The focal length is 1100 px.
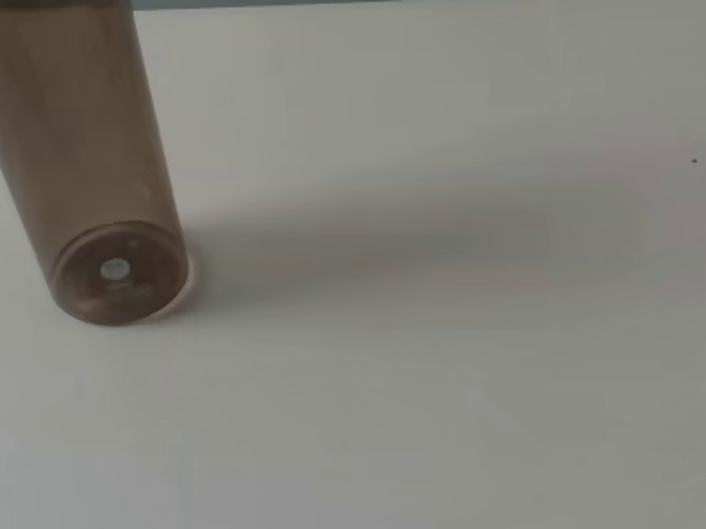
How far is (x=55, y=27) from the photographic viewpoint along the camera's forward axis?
37.6 cm

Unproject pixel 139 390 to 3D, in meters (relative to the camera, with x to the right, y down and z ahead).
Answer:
(-0.089, 0.053, 0.466)

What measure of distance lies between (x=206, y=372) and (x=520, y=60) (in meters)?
0.273

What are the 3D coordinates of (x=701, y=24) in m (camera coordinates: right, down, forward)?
(0.206, -0.142, 0.647)

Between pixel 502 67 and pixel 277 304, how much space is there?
0.213 m

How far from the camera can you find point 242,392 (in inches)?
18.27

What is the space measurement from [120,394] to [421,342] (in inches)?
5.08

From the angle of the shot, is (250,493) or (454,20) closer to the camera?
(250,493)

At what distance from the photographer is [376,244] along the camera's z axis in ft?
1.720

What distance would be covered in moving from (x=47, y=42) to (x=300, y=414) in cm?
17.4

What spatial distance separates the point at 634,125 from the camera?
58.3cm

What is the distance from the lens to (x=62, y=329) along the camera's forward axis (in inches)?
19.34

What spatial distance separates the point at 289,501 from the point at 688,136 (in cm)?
29.8

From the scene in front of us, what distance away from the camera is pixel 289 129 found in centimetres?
58.7

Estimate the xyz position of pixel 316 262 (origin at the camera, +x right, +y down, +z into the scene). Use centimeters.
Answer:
(-1.7, -0.1, 51.7)

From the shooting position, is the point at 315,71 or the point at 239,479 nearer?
the point at 239,479

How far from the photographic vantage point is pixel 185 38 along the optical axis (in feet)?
2.111

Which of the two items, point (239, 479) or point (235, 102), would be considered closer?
point (239, 479)

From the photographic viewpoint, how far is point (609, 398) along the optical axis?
17.97 inches

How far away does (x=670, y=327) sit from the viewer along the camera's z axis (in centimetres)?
48.3

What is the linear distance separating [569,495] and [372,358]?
0.344 feet
